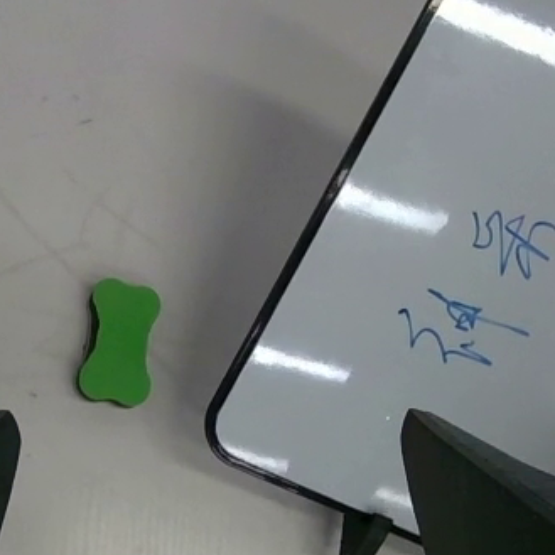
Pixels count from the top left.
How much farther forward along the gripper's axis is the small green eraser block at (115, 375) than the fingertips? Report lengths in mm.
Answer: The fingertips would draw even with the small green eraser block at (115, 375) after a forward move of 140mm.
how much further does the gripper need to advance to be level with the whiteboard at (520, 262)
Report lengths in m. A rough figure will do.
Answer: For the fingertips to be even with the whiteboard at (520, 262), the arm must advance 0.18m.
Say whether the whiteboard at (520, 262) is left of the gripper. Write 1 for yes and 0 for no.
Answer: 0
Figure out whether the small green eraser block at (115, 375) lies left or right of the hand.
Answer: For alignment with the small green eraser block at (115, 375), the direction of travel is left.
